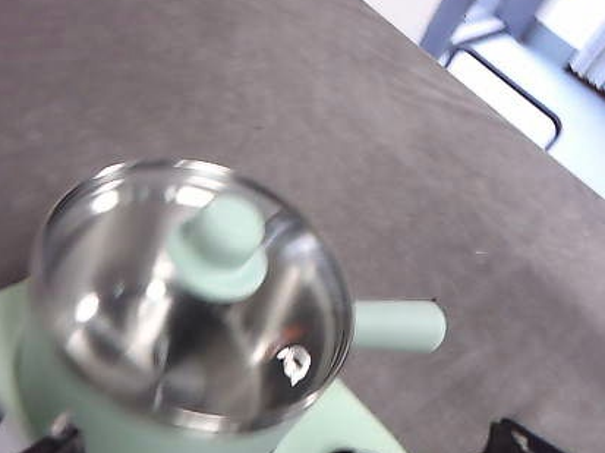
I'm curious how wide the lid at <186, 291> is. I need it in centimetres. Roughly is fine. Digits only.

15

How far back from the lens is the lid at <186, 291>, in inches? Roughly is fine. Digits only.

12

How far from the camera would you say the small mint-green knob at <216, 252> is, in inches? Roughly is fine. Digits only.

12

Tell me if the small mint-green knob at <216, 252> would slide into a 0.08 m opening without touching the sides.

yes

